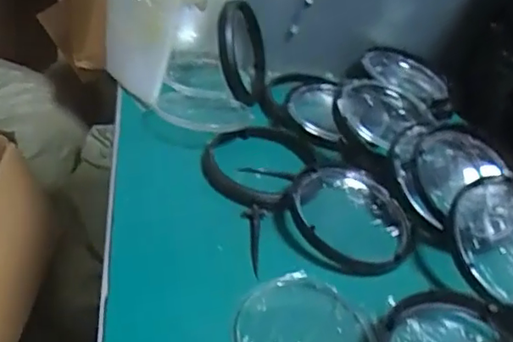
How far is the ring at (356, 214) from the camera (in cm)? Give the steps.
Endpoints: (292, 221), (408, 221)
True size ≈ 12.4 cm
Size in the image = 408 − 292 = 116 px
Focal length ≈ 580 px
Distance from the camera = focal length × true size ÷ size in the image = 580 × 12.4 ÷ 116 = 62.0 cm
